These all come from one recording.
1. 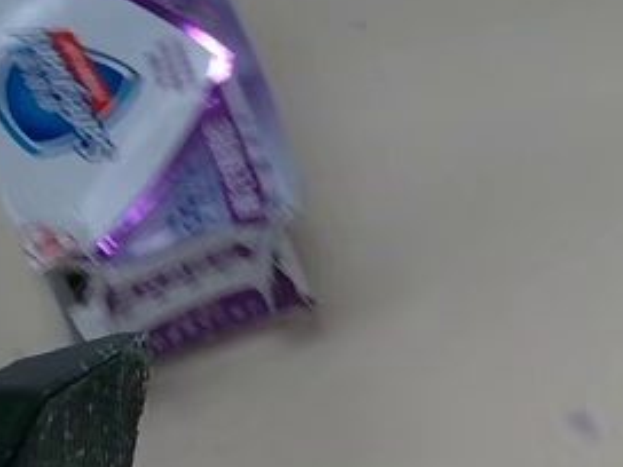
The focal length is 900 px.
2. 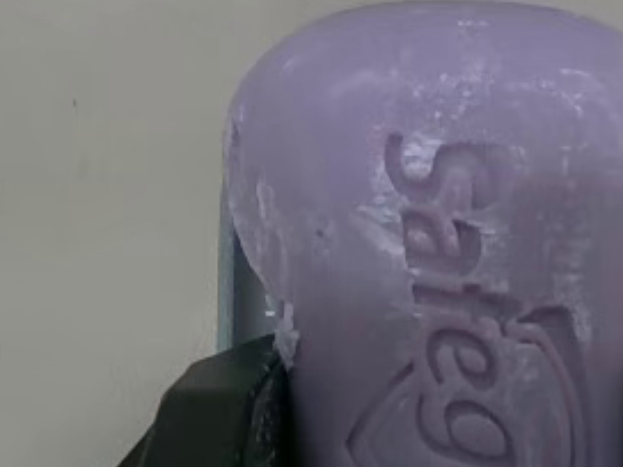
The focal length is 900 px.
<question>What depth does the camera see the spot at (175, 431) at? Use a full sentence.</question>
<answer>The spot at (175, 431) is at a depth of 72 mm.</answer>
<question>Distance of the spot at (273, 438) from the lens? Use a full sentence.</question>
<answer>Looking through the camera, the spot at (273, 438) is about 78 mm away.</answer>
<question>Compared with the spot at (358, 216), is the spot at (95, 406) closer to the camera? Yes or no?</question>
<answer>No.</answer>
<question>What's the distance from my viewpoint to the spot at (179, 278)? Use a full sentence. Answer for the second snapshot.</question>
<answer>The picture puts the spot at (179, 278) at a depth of 116 mm.</answer>
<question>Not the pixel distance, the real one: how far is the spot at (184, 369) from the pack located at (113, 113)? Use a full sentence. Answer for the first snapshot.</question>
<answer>distance from the spot at (184, 369) to the pack located at (113, 113) is roughly 55 mm</answer>
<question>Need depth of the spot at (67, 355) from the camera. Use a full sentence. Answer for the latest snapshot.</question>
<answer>The estimated depth of the spot at (67, 355) from the camera is 115 mm.</answer>
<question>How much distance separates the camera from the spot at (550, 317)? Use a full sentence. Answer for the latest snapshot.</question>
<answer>Looking through the camera, the spot at (550, 317) is about 77 mm away.</answer>
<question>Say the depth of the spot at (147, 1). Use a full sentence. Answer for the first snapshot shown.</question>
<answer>Measured from the camera, the spot at (147, 1) is 202 mm away.</answer>
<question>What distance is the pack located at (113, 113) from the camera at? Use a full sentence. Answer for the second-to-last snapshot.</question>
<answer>The pack located at (113, 113) appears at a camera distance of 185 mm.</answer>
